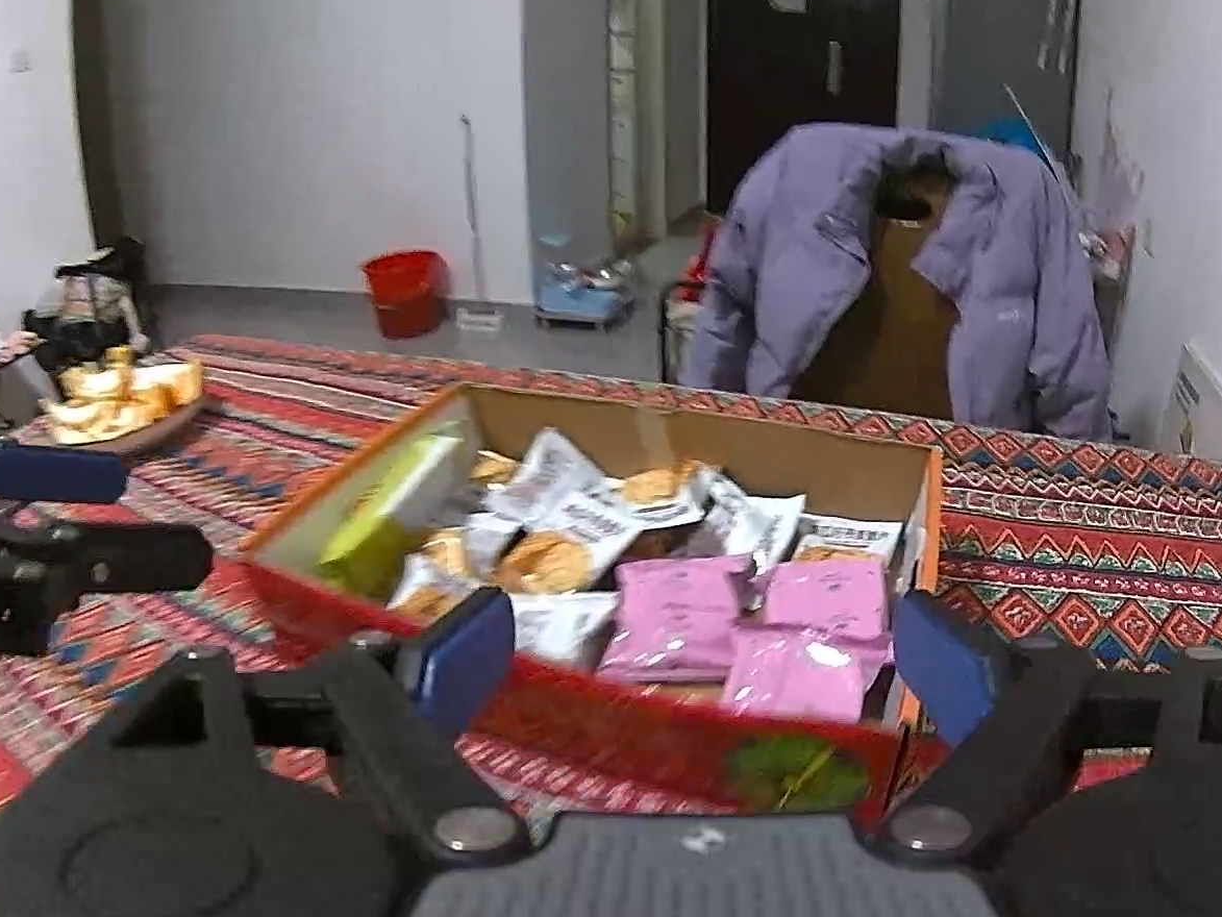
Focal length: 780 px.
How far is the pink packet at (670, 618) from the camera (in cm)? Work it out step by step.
Physical size ≈ 5.9 cm
Opposite edges: (618, 617), (735, 620)
Size in the image = √((735 − 618)² + (620 − 617)²) = 117 px
Depth = focal length × physical size ÷ size in the image = 780 × 5.9 ÷ 117 = 39.3 cm
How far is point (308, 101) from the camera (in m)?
2.784
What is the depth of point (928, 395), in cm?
117.6
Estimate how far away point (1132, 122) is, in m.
1.721
